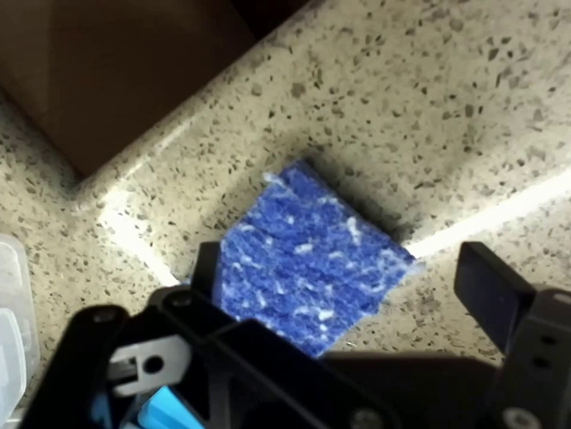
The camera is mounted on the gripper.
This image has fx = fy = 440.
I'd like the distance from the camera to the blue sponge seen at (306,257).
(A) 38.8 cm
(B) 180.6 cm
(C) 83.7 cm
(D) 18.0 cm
D
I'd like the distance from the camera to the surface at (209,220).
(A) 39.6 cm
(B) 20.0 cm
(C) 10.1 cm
B
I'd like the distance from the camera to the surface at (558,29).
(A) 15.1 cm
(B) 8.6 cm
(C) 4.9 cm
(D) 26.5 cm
A
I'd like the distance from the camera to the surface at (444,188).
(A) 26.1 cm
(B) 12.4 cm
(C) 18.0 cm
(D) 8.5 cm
C
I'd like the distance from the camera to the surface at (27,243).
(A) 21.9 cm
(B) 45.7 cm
A
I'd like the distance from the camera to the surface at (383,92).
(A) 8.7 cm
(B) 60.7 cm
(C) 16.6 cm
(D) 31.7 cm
C
